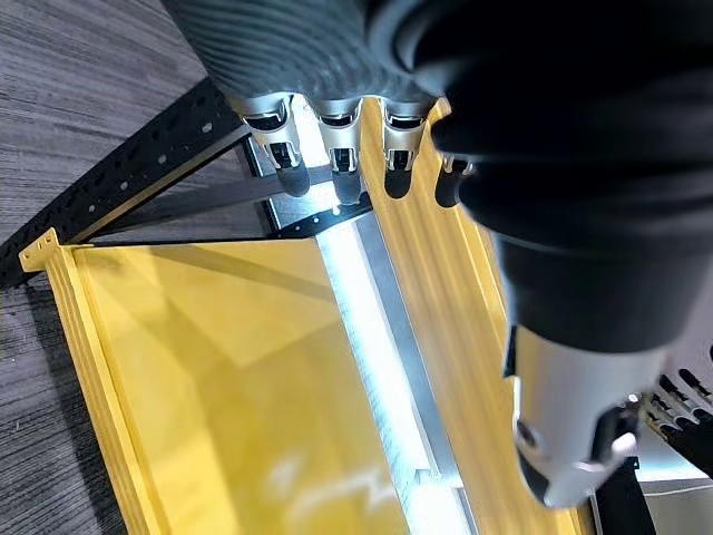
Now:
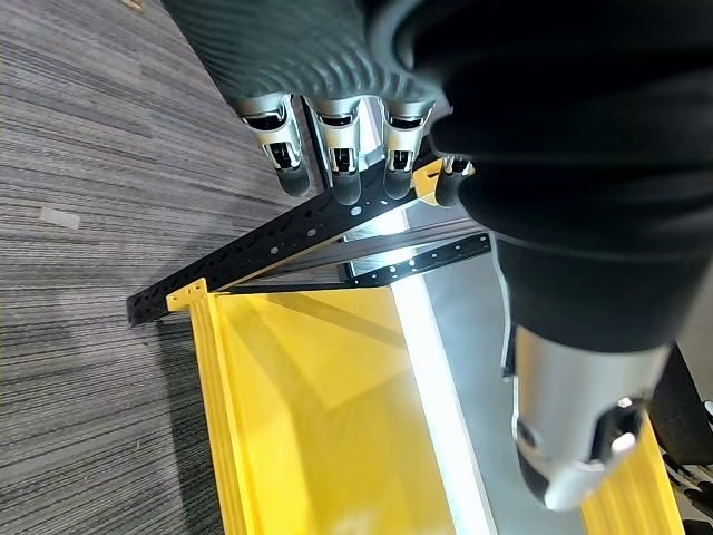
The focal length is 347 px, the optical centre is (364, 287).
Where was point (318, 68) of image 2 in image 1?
on the gripper
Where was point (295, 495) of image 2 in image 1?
[200, 459]
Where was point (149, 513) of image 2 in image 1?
[42, 494]
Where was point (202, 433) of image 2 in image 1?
hidden
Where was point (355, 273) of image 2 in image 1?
[280, 226]
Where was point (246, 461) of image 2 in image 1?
[131, 432]
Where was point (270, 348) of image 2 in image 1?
[156, 307]
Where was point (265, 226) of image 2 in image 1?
[112, 155]
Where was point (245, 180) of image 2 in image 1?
[134, 118]
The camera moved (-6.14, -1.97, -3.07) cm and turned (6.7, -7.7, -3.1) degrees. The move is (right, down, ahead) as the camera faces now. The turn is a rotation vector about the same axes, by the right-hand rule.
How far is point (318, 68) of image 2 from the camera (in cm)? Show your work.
Match in image 1: it moves with the camera, so can't triangulate
Depth: about 7.3 cm
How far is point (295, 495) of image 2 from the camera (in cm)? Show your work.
Match in image 1: (200, 459)
Lens distortion: small
Without the rotation = (200, 459) rotated by (-6.7, 7.7, 3.1) degrees = (235, 493)
Disparity in x = 235 - 295 = -60 px
Pixels from centre = 235 - 364 = -129 px
Depth = (focal length * move right - pixels from centre * move ahead) / disparity = (347 * (-6.14) - (-129) * (-3.07)) / (-60) = (-2130.58 - 396.03) / (-60) = -2526.61 / (-60) = 42.1 cm
